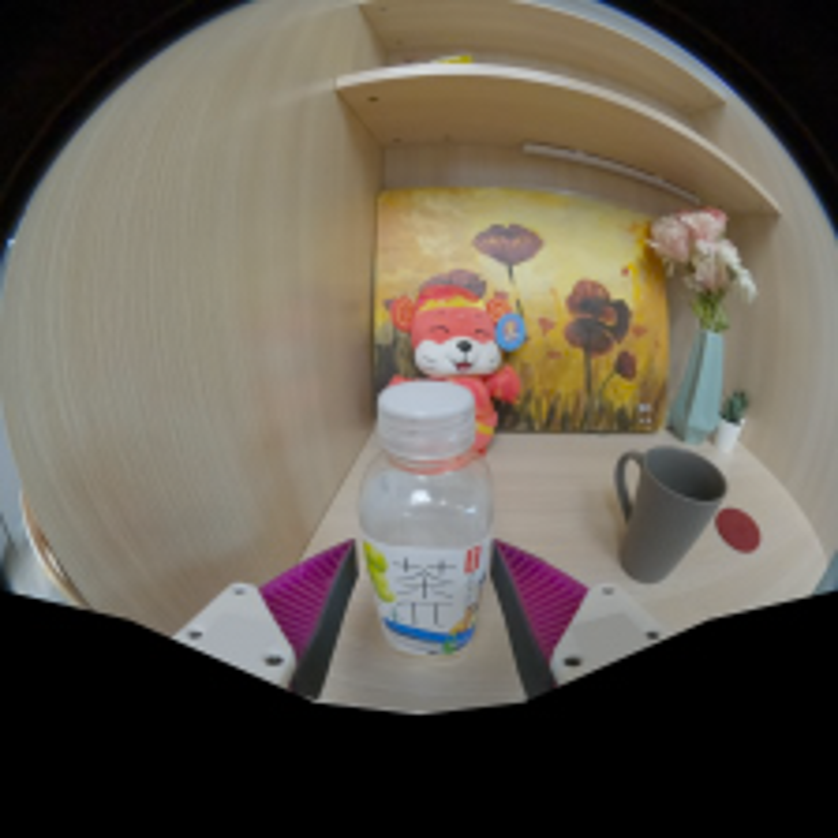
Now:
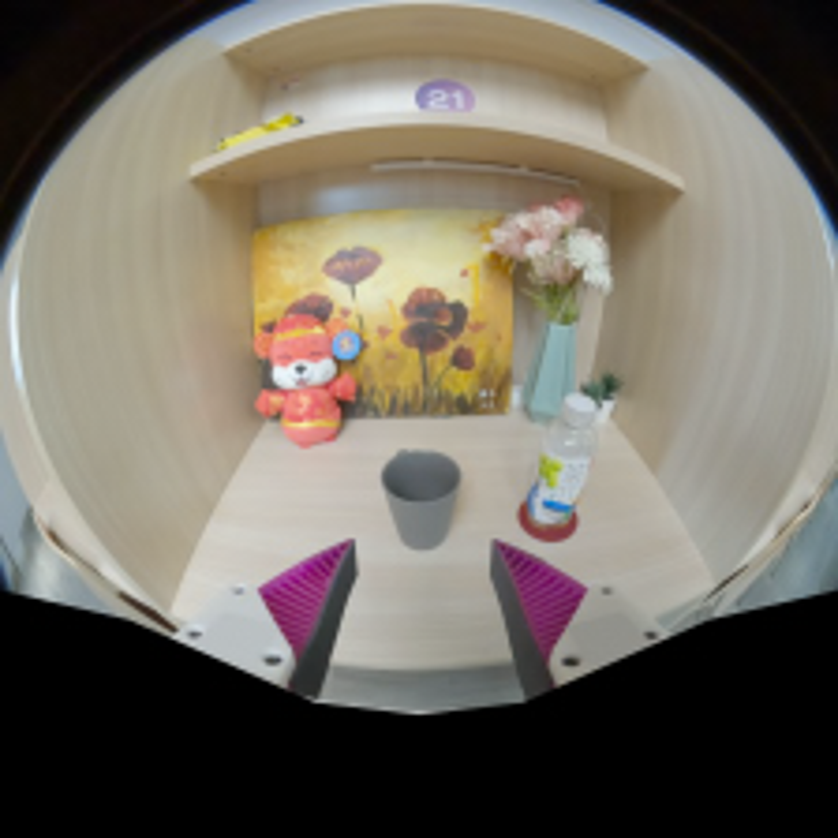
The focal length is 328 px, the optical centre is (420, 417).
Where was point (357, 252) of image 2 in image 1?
[514, 230]
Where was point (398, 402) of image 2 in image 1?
[557, 412]
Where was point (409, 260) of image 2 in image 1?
[572, 247]
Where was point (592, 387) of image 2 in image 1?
[728, 403]
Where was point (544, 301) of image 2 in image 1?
[700, 307]
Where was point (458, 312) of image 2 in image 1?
[622, 312]
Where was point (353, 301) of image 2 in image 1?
[511, 284]
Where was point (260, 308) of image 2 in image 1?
[384, 281]
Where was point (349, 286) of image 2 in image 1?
[506, 266]
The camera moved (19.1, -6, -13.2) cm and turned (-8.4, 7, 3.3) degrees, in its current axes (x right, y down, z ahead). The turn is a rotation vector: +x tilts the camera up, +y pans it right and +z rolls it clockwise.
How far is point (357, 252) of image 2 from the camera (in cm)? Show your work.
In image 1: (514, 230)
Lens distortion: too large to triangulate
Depth ≈ 53.3 cm
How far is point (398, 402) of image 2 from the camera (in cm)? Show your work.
In image 1: (557, 412)
Lens distortion: too large to triangulate
Depth ≈ 62.7 cm
